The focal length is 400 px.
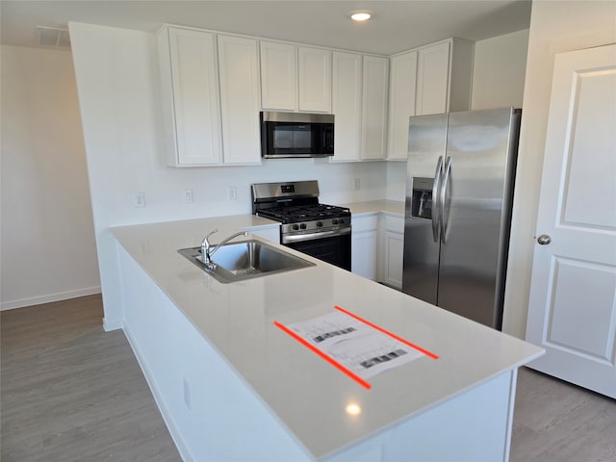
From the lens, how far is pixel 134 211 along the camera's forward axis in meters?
3.29

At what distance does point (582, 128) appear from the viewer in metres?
2.26

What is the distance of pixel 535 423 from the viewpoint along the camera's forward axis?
2.17m

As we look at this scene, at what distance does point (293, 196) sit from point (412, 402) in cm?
317

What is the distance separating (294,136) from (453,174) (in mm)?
1427

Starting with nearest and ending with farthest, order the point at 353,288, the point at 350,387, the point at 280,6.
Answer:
the point at 350,387
the point at 353,288
the point at 280,6

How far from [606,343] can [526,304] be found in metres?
0.48

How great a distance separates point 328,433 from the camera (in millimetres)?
868

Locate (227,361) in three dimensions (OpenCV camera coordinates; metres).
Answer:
(-0.24, 0.38, 1.17)

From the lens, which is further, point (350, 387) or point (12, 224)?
point (12, 224)

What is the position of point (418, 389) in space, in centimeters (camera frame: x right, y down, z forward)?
(28, 41, 102)

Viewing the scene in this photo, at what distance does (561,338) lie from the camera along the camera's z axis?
99.0 inches

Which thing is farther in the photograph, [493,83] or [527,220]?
[493,83]

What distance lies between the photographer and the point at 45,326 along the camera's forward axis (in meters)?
3.46

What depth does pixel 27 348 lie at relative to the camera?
308 cm

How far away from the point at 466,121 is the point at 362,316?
6.71ft

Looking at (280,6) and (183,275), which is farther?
(280,6)

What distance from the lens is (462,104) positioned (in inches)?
144

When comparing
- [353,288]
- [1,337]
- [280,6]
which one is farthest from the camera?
[1,337]

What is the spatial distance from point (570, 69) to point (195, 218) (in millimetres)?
2914

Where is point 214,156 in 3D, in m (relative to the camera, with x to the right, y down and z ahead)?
(-0.77, -0.61, 3.27)

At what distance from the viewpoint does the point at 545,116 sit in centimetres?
248

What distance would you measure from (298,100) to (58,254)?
2.83 metres
